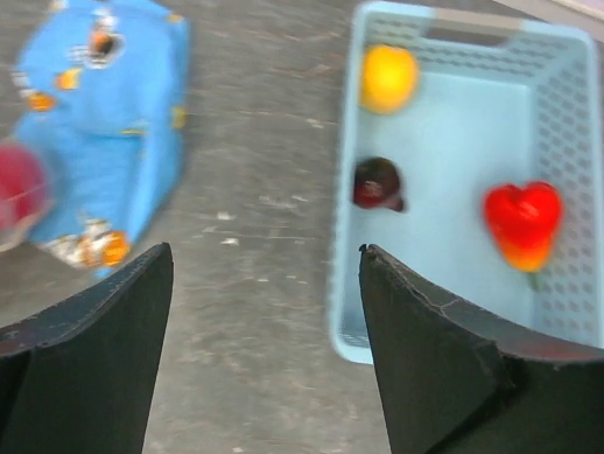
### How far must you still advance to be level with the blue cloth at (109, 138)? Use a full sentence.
Along where the gripper points, the separation between its tips and the blue cloth at (109, 138) is 9.2 inches.

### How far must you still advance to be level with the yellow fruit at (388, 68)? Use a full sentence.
Along where the gripper points, the separation between its tips and the yellow fruit at (388, 68) is 10.3 inches.

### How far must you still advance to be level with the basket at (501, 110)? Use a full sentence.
Along where the gripper points, the separation between its tips and the basket at (501, 110) is 11.0 inches.

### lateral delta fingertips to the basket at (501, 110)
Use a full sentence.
Taken left-right from the claw, the basket at (501, 110) is located 9.4 inches right.

